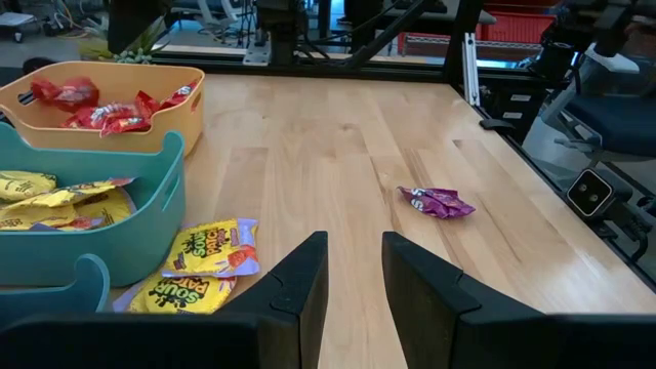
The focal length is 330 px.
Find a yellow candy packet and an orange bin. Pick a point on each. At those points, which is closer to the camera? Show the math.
Yellow candy packet: pixel (212, 249), depth ≈ 29.5 cm
Orange bin: pixel (119, 80), depth ≈ 46.2 cm
Comparison: 29.5 < 46.2
Closer to the camera: yellow candy packet
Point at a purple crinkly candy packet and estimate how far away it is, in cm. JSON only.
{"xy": [436, 201], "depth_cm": 37.2}
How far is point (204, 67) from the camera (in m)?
0.665
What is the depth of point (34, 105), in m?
0.402
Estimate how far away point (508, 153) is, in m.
0.505
